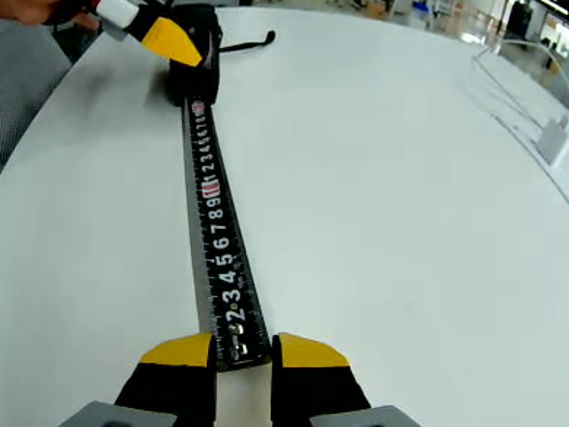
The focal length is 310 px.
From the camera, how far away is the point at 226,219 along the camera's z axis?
172 mm

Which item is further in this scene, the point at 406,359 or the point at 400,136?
the point at 400,136

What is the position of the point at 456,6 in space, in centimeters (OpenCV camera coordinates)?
(289.8, -313.1, 355.0)

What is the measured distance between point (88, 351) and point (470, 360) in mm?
207

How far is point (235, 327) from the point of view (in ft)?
0.406

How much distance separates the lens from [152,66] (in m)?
0.310

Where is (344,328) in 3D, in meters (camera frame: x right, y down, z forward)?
(0.032, 0.060, 0.152)

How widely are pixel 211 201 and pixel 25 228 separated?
0.130m

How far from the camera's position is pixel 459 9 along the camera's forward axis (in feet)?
11.637

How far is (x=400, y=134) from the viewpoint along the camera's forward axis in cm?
27.8

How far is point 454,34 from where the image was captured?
3.636 metres

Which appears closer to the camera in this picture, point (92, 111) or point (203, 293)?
point (203, 293)

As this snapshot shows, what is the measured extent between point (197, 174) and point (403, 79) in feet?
1.076

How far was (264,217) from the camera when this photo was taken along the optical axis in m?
0.191

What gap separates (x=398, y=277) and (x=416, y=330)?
0.035 metres

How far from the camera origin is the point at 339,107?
292mm

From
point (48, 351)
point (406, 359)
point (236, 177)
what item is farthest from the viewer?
point (236, 177)

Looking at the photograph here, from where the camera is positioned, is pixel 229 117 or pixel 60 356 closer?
pixel 60 356

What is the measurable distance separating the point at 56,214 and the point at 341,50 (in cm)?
42.3

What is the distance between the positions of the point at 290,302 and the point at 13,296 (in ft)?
0.521

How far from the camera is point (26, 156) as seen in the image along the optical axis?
0.190 m

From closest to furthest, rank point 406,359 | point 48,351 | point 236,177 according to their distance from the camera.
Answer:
point 48,351
point 406,359
point 236,177

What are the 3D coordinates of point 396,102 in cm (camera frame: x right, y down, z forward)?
(13.2, -12.3, 32.3)
